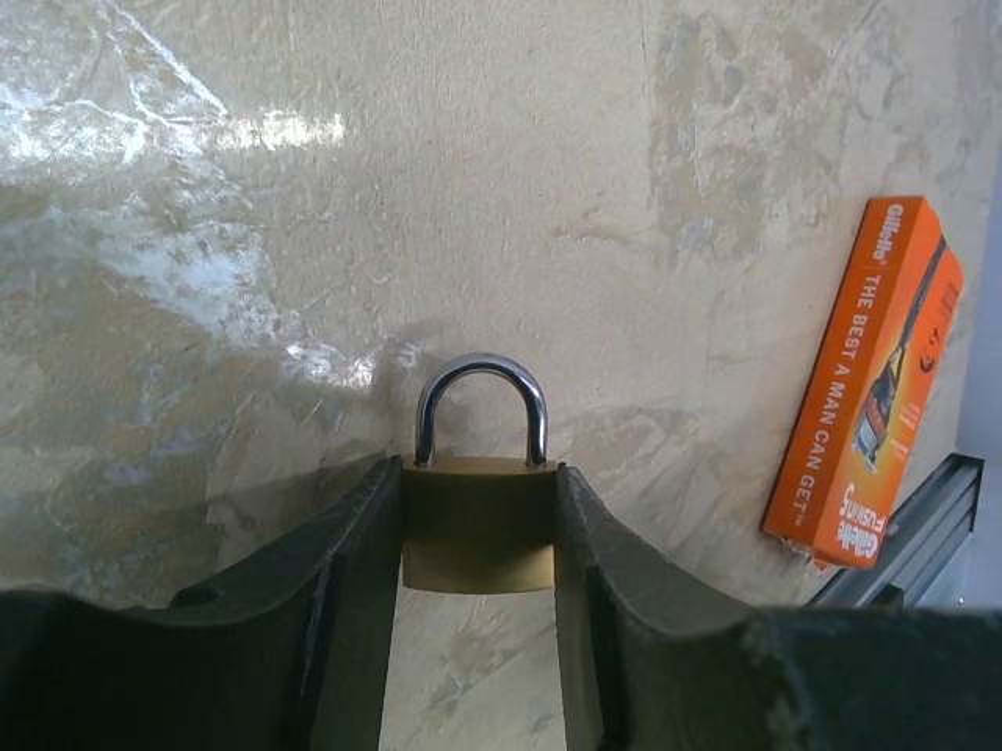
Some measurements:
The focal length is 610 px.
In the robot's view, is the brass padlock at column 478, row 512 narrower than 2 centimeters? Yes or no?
No
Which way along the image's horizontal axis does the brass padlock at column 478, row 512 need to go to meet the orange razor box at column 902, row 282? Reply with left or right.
Right
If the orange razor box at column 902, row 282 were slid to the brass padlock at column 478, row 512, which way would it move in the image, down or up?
Down
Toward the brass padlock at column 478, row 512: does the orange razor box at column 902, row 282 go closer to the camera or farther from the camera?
Closer
